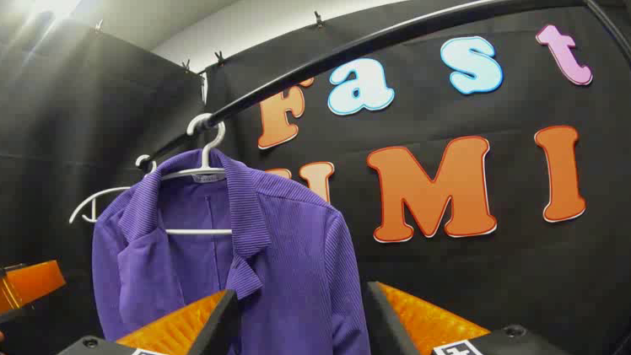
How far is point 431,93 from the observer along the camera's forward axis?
2.572 ft

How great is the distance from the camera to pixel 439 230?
0.728m

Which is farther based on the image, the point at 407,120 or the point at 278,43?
the point at 278,43

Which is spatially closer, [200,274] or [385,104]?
[200,274]

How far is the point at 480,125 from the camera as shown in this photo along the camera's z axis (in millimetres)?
696

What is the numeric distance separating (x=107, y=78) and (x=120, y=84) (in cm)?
7.1

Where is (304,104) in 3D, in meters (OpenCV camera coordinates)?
(-0.038, -0.321, 1.022)

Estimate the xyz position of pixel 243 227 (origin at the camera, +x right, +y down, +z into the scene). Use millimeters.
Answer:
(-94, 75, 341)

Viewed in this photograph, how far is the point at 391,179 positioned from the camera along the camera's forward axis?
819 mm

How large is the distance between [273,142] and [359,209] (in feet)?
1.524

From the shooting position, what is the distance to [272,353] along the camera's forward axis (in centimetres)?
33.1

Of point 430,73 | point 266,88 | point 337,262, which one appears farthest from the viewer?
point 430,73

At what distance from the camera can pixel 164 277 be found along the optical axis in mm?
325

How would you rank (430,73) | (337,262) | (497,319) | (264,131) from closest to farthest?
1. (337,262)
2. (497,319)
3. (430,73)
4. (264,131)

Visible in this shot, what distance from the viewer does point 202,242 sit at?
38.6cm

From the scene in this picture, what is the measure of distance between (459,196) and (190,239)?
0.697 metres

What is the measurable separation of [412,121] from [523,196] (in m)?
0.439

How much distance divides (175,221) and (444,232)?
69.4cm

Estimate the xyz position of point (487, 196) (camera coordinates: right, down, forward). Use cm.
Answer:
(49.5, 6.4, 66.7)

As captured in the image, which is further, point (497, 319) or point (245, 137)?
point (245, 137)

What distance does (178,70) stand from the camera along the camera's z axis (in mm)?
1176

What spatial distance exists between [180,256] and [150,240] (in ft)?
0.212

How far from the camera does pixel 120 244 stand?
13.15 inches
